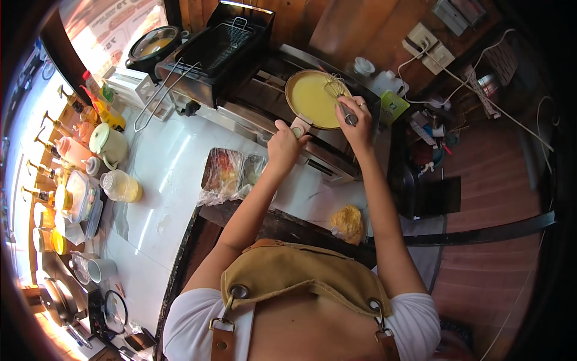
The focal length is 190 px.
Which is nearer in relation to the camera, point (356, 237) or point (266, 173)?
point (266, 173)

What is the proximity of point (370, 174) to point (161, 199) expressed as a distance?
595 millimetres

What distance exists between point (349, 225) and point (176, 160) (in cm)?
59.7

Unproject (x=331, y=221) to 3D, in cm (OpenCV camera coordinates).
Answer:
(15.2, 13.5, 56.5)

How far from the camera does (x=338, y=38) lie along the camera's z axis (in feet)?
1.68

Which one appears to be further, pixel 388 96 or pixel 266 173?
pixel 388 96

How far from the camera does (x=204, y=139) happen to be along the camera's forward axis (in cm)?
56.6

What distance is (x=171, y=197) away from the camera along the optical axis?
50.5 cm

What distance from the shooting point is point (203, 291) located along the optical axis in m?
0.19

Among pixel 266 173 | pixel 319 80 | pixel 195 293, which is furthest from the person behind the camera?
pixel 319 80

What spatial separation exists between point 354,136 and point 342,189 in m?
0.28

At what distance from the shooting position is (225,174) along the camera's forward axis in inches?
20.57

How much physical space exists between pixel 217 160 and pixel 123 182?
0.29m

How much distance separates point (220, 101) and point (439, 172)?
146.1 centimetres

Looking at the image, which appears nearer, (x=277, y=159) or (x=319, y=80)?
(x=277, y=159)

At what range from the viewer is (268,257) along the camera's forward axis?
236 millimetres

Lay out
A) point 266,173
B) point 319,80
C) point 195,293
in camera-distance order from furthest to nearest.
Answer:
1. point 319,80
2. point 266,173
3. point 195,293

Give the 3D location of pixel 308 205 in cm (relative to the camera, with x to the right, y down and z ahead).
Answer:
(7.8, 8.5, 57.8)

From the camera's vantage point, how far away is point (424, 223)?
101.5cm

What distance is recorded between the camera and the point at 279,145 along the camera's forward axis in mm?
379

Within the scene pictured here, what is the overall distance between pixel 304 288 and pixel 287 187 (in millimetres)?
381

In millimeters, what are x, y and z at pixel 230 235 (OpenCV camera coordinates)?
(-105, 111, 344)

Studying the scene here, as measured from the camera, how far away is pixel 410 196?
4.016 ft
